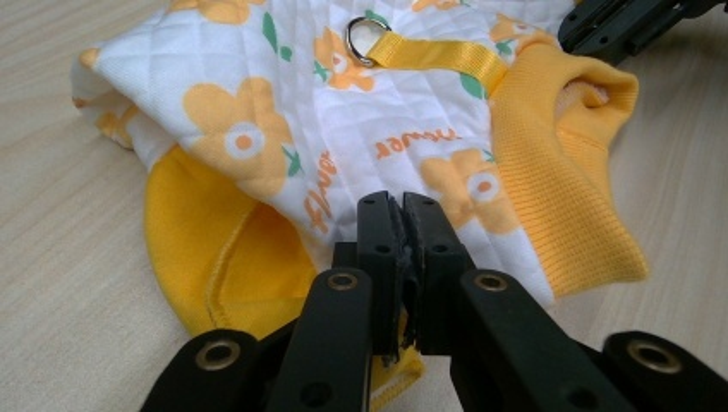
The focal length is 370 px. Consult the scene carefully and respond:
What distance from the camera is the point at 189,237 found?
10.6 centimetres

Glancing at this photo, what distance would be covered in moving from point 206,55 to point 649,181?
7.19 inches

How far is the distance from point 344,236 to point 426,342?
0.030 meters

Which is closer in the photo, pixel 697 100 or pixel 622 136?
pixel 622 136

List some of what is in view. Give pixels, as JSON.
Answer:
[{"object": "metal ring", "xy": [364, 40]}]

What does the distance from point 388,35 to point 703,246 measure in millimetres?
155

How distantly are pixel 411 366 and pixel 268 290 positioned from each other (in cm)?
4.6

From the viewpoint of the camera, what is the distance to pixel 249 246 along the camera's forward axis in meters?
0.111

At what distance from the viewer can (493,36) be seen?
14.1 cm

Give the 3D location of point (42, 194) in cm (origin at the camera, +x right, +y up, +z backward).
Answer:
(-10.1, 0.4, -11.6)

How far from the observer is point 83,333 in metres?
0.100

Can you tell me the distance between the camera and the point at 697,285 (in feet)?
0.458

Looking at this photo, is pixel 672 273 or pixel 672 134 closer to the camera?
pixel 672 273

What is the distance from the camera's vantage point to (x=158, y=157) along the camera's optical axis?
0.367ft

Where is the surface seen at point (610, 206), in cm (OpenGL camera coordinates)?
(6.2, 0.0, -9.4)

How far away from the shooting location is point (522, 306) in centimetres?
6.1

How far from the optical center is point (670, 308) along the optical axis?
0.436 ft

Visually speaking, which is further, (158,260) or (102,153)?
(102,153)
